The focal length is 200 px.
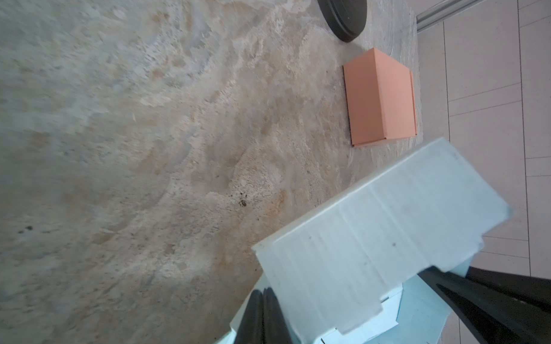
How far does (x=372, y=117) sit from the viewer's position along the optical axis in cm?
26.4

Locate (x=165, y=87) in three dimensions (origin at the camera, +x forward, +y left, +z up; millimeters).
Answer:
(126, 70, 50)

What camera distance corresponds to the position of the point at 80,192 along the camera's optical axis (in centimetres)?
9.3

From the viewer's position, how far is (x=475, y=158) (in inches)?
21.90

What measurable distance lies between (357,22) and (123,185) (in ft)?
1.08

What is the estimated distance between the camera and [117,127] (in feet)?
0.35

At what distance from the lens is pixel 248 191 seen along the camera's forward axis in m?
0.16

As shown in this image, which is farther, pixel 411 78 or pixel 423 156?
pixel 411 78

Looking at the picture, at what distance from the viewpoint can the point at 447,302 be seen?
0.539 ft

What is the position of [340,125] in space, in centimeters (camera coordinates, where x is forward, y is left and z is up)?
(27.3, -8.4, 5.6)

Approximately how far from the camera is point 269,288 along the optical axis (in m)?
0.09

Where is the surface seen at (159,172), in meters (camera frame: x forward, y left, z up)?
(0.119, 0.071, -0.001)

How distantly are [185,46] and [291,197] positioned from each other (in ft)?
0.47

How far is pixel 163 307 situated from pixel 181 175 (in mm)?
76

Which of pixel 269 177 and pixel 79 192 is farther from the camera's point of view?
pixel 269 177

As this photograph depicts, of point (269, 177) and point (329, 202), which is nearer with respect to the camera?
point (329, 202)

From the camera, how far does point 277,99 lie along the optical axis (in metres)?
0.20

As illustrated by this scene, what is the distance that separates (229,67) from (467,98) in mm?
675

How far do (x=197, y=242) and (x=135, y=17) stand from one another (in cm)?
13.4

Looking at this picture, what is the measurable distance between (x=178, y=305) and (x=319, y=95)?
0.23 metres

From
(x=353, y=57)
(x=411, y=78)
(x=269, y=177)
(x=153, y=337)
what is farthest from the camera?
(x=411, y=78)

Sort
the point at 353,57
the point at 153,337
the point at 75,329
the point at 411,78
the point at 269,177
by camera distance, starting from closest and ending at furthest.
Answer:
the point at 75,329, the point at 153,337, the point at 269,177, the point at 353,57, the point at 411,78

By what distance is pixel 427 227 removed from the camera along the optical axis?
8.6cm
